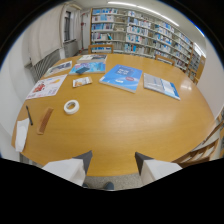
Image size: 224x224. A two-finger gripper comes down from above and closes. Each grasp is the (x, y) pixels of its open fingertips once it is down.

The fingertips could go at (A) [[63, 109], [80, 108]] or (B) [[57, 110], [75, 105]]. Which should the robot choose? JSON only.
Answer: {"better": "A", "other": "finger_hits_object"}

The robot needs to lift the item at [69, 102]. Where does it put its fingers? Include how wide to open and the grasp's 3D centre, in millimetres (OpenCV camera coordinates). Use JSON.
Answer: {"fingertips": [[62, 112], [80, 103]], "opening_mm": 84, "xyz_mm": [-166, -20, 334]}

